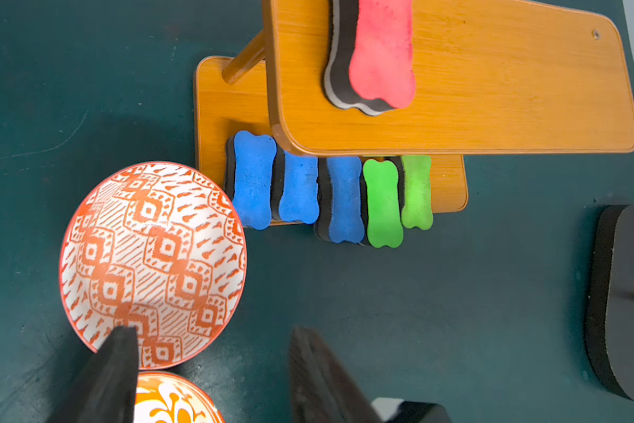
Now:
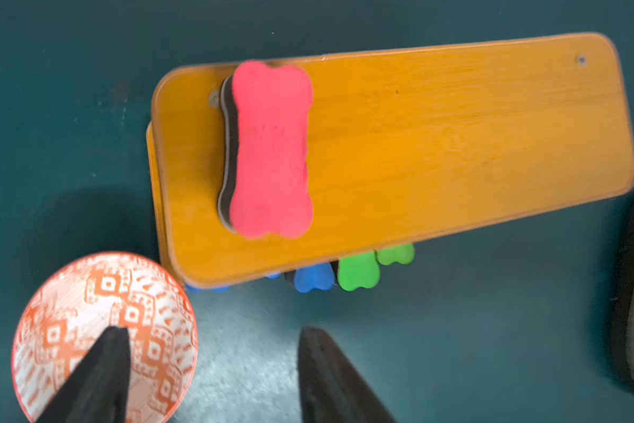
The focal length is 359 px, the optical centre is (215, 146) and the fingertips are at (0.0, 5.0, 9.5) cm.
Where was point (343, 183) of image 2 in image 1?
[422, 88]
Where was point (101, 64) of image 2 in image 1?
[157, 0]
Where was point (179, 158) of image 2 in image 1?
[290, 31]
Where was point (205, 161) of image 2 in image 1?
[312, 39]
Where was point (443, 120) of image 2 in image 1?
[499, 55]
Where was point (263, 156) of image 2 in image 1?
[377, 28]
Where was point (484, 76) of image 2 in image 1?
[528, 28]
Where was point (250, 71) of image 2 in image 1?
out of view
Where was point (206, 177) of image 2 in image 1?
[313, 53]
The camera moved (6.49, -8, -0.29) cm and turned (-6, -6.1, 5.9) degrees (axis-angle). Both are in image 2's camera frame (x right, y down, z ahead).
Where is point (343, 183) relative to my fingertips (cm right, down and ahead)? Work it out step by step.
Match in image 1: (422, 88)
Lens distortion: small
Corrected for the turn = (422, 88) rotated by (6, 6.1, -5.9) degrees = (473, 18)
Parallax in y = 18 - 183 = -165 px
Pixels from centre = 18 - 146 = -128 px
Depth = (focal length * move down - pixels from centre * move ahead) / parallax = (359 * (-8) - (-128) * (-0.29)) / (-165) = (-2872 - 37.12) / (-165) = -2909.12 / (-165) = 17.6 cm
Right of the camera = (x - centre x) * depth / focal length = (343 - 215) * 17.6 / 359 = 6.3 cm
Down from the camera = (y - centre y) * depth / focal length = (183 - 146) * 17.6 / 359 = 1.8 cm
Offset = (right, down, depth) - fingertips = (6.3, 1.8, 17.6) - (0.0, 5.0, 9.5) = (6.3, -3.2, 8.1) cm
Between the fingers? no
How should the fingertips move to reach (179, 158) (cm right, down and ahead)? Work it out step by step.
Match in image 1: (290, 31)
Lens distortion: small
Corrected for the turn = (290, 31) rotated by (6, 6.1, -5.9) degrees = (320, -26)
Parallax in y = -26 - 158 = -184 px
Pixels from centre = -26 - 146 = -172 px
Depth = (focal length * move down - pixels from centre * move ahead) / parallax = (359 * (-8) - (-172) * (-0.29)) / (-184) = (-2872 - 49.88) / (-184) = -2921.88 / (-184) = 15.9 cm
Right of the camera = (x - centre x) * depth / focal length = (179 - 215) * 15.9 / 359 = -1.6 cm
Down from the camera = (y - centre y) * depth / focal length = (158 - 146) * 15.9 / 359 = 0.5 cm
Offset = (right, down, depth) - fingertips = (-1.6, 0.5, 15.9) - (0.0, 5.0, 9.5) = (-1.6, -4.5, 6.4) cm
Between the fingers? no
